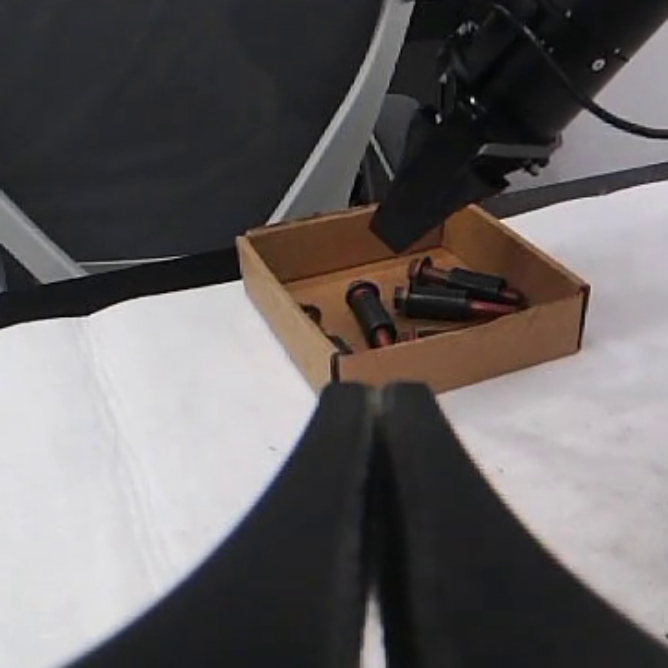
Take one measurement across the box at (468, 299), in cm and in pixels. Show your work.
True span ≈ 18.9 cm
Edge pixels: (256, 303), (588, 297)
Span in the image = sqrt((588 - 256)^2 + (303 - 297)^2) = 332 px
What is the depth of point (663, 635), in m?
0.336
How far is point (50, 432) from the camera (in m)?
0.455
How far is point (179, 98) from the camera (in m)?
0.813
